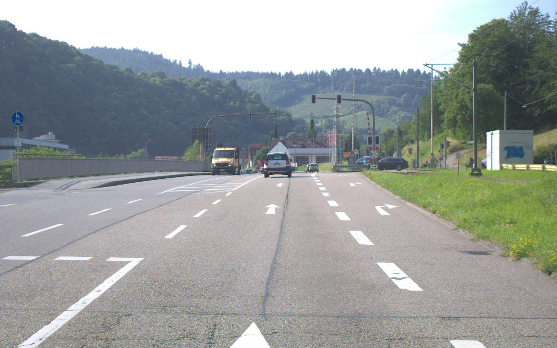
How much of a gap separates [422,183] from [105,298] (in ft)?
76.0

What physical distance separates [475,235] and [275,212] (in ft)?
21.4

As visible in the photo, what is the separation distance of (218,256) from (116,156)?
48.8m

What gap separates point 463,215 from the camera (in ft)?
71.6

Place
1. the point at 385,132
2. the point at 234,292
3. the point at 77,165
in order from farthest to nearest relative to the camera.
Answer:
the point at 385,132 → the point at 77,165 → the point at 234,292

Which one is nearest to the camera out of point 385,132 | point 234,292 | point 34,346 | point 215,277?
point 34,346

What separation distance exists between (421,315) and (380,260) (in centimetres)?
462

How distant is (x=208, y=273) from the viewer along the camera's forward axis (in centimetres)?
1193

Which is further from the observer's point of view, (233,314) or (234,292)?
(234,292)

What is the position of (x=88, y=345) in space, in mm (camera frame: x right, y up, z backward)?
(-1429, -1321, -7553)

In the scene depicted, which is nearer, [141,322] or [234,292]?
[141,322]

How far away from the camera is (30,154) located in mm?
41721

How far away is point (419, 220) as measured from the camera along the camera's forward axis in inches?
849

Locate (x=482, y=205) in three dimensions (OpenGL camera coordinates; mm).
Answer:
(4660, -788, -22470)

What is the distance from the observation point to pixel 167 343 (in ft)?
25.4

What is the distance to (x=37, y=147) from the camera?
42.6m

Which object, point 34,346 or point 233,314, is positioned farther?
point 233,314

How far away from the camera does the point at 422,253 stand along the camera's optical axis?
49.1 ft

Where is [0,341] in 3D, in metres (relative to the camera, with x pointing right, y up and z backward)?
(-2.12, -1.30, -7.61)

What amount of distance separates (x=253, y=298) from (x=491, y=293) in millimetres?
2613

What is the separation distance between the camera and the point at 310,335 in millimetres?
8194

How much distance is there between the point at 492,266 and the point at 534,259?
1.27m

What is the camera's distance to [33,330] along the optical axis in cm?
801
